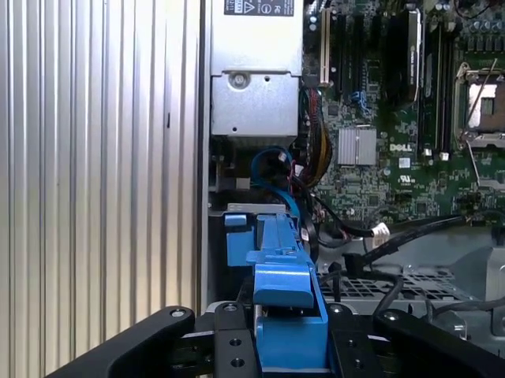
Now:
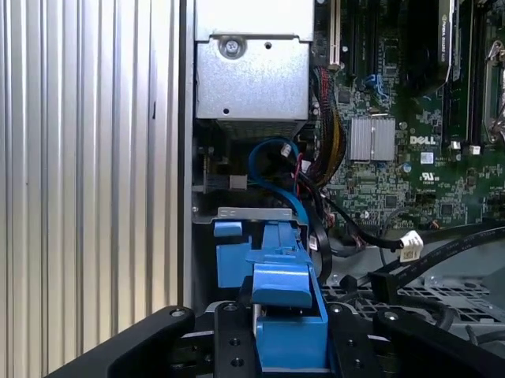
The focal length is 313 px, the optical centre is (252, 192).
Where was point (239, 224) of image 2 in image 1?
[244, 216]
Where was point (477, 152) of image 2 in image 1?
[446, 158]
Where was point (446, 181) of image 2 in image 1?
[421, 183]
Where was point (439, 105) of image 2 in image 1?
[414, 117]
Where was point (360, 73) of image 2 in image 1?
[347, 90]
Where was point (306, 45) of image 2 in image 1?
[296, 78]
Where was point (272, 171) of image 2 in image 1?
[271, 174]
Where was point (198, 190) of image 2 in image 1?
[211, 190]
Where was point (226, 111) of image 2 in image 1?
[234, 129]
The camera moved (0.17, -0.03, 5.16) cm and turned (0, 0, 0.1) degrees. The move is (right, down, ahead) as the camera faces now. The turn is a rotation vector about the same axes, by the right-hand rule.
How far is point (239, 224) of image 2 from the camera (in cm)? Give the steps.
Match in image 1: (244, 216)
Lens distortion: small
Corrected for the turn = (244, 216) rotated by (0, 0, -0.1) degrees = (244, 216)
Parallax in y = 216 - 224 = -8 px, too small to triangulate
Depth by eye ~ 18.4 cm
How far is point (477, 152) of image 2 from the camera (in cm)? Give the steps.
Match in image 1: (446, 158)
Lens distortion: small
Corrected for the turn = (446, 158) rotated by (0, 0, -0.1) degrees = (446, 158)
Parallax in x = 446 - 477 = -31 px
Pixels from centre = 446 - 252 = 194 px
Depth = (focal length * move right - pixels from centre * move ahead) / parallax = (313 * 0.17 - 194 * 5.16) / (-31) = (53.21 - 1001.04) / (-31) = -947.83 / (-31) = 30.6 cm
